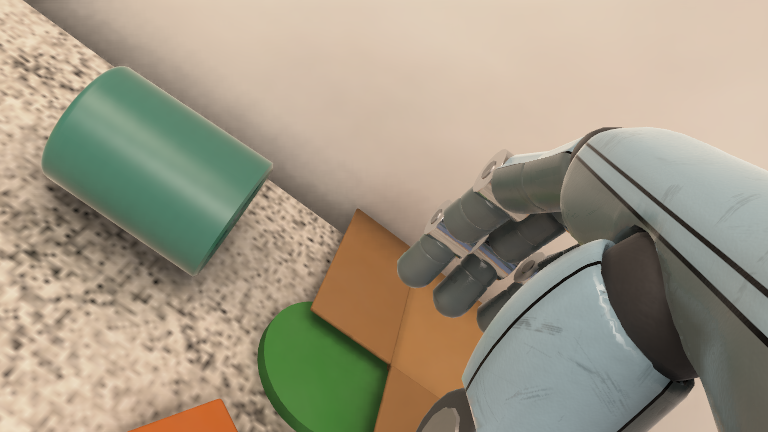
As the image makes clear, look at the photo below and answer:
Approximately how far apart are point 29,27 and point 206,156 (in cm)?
19.1

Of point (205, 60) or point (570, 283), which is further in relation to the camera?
point (205, 60)

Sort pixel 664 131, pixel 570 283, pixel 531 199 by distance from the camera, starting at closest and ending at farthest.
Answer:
1. pixel 570 283
2. pixel 664 131
3. pixel 531 199

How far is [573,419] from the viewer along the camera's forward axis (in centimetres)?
10.3

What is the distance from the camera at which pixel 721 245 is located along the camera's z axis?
0.086 meters

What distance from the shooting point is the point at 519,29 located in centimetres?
39.9

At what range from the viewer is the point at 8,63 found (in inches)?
15.34

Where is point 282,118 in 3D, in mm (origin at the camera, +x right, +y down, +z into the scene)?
(-73, -70, 471)

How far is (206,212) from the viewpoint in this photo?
0.322 m

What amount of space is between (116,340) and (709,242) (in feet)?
0.958

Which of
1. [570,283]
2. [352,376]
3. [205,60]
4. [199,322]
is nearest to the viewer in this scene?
[570,283]

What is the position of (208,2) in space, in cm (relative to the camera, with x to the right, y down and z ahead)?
(-11.8, -14.3, 43.7)

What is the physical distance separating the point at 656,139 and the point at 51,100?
0.369m

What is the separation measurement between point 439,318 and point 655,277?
370 mm

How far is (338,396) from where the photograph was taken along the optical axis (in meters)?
0.364

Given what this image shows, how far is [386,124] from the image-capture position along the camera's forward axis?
1.489 ft

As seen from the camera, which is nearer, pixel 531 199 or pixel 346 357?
pixel 531 199

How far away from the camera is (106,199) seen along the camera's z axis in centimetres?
32.5

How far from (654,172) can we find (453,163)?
0.346m

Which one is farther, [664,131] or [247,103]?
[247,103]

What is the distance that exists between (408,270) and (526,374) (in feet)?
0.447

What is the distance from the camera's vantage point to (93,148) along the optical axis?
315 millimetres

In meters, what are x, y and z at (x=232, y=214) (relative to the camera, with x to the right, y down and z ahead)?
(-0.075, -0.001, 0.324)
